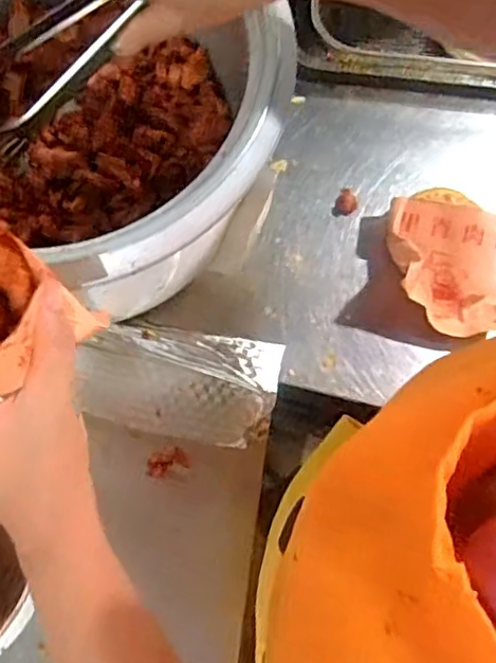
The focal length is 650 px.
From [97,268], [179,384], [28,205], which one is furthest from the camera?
[179,384]

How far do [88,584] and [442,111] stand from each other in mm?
584

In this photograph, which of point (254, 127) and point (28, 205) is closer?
point (254, 127)

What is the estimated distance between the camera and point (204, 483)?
578mm

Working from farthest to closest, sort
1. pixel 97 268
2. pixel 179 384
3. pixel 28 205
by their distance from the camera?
pixel 179 384 → pixel 28 205 → pixel 97 268

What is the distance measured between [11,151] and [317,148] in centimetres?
31.8

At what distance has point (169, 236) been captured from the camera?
1.212 ft

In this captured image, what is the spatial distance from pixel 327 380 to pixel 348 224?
15.7 centimetres

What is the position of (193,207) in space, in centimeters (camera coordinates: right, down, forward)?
(-3.4, -7.4, 37.3)

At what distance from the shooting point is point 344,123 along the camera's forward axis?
26.79 inches

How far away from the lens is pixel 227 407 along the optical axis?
1.961 ft

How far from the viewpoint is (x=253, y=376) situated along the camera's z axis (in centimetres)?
60.6

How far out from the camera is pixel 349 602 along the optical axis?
0.280 m

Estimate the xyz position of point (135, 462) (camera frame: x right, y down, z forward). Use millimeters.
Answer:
(-101, 111, 573)

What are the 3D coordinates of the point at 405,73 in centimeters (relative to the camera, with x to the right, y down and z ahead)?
(15.9, -26.9, 67.6)

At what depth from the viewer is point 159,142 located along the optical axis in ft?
1.712

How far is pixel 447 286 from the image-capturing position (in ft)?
2.050

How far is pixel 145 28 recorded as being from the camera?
361mm

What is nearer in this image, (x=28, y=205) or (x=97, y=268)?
(x=97, y=268)

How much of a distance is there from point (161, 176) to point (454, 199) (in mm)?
282

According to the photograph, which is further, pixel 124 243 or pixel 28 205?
pixel 28 205

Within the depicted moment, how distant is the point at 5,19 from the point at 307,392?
0.431 meters

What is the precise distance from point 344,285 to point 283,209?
0.094 m
